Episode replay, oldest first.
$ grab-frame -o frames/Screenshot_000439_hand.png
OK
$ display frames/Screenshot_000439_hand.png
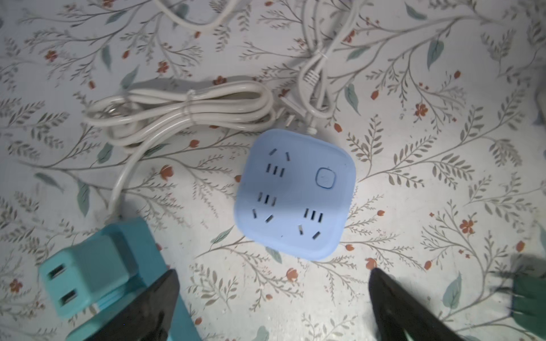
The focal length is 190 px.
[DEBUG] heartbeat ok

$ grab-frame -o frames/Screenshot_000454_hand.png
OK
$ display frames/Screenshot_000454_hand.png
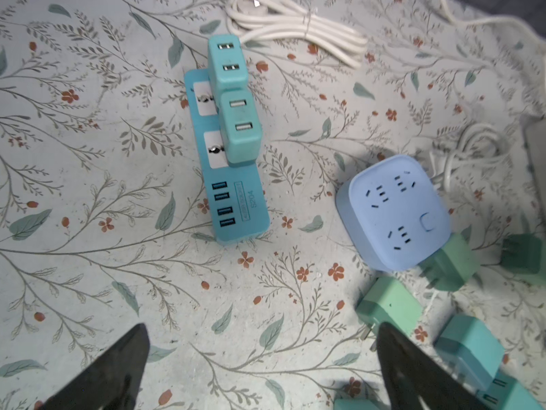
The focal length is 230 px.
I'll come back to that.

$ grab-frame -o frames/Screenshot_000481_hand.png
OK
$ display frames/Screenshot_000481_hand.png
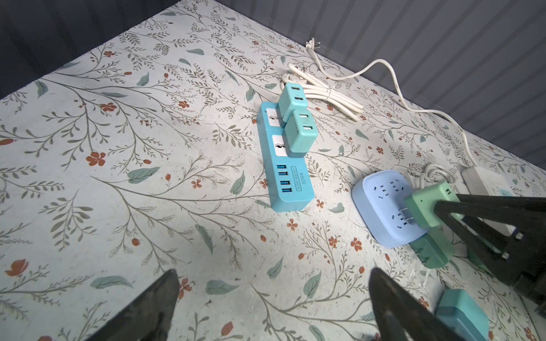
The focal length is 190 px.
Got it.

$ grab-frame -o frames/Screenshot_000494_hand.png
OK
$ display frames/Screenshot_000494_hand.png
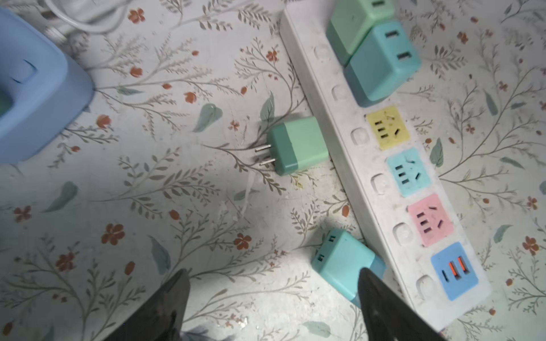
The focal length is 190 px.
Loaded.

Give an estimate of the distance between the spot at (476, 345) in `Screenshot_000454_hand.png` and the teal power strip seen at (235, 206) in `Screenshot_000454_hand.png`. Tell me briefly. About 25.7 centimeters apart.
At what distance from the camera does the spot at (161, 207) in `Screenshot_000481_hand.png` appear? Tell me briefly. Roughly 21.1 centimeters from the viewpoint.
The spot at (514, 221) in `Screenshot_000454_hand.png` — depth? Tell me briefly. Approximately 30.4 centimeters.
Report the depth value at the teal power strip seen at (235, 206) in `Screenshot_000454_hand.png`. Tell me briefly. Somewhere near 19.9 centimeters.
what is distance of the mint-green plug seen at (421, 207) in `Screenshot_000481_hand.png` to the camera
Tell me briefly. 23.5 centimeters or so.
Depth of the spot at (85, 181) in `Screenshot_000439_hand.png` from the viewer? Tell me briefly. Close to 21.4 centimeters.
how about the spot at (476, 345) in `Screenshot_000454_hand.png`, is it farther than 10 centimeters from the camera Yes
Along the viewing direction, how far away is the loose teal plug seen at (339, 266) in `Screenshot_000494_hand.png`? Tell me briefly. About 15.2 centimeters from the camera.
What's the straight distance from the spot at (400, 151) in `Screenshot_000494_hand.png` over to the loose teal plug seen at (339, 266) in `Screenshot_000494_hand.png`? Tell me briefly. The distance is about 11.0 centimeters.
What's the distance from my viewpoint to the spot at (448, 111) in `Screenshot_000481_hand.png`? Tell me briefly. 56.0 centimeters from the camera.
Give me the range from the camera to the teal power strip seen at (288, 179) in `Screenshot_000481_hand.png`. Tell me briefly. Close to 24.1 centimeters.
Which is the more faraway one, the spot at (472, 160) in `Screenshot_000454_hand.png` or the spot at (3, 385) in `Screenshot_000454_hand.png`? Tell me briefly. The spot at (472, 160) in `Screenshot_000454_hand.png` is further.
